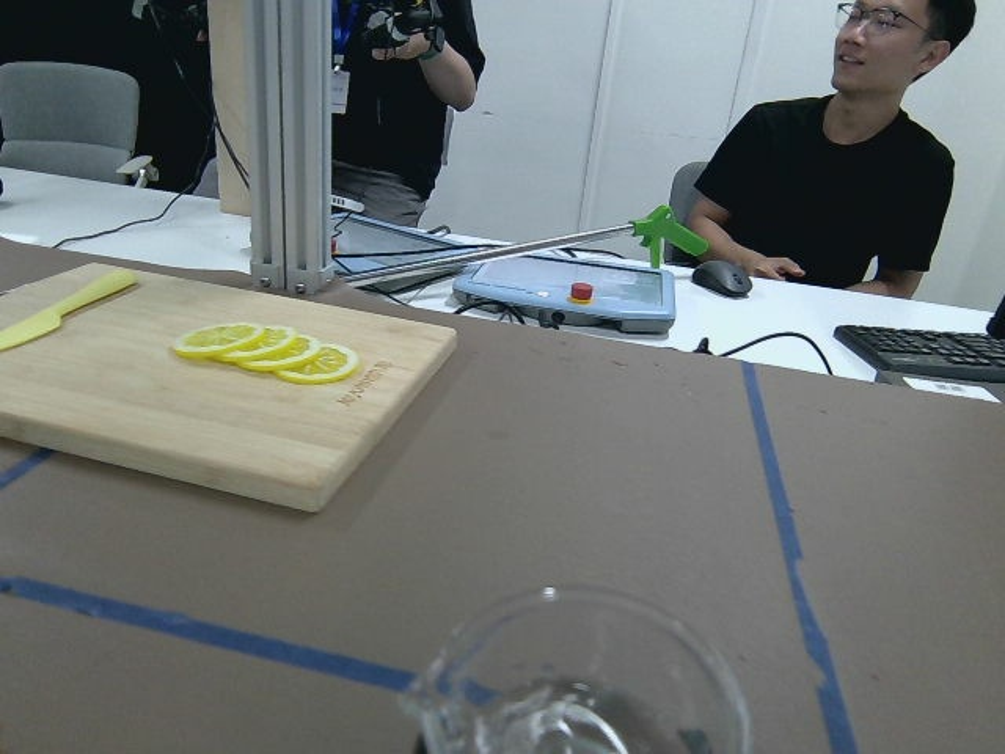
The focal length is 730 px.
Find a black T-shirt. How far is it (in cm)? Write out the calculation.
Location: (811, 200)
Edges: (707, 169), (944, 214)
Size in pixels = sqrt((944 - 707)**2 + (214 - 169)**2) = 241 px
Actual size ~ 47.5 cm
Depth = focal length * actual size / size in pixels = 730 * 47.5 / 241 = 143.9 cm
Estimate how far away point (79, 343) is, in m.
0.478
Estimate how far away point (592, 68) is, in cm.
230.5
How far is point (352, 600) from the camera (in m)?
0.314
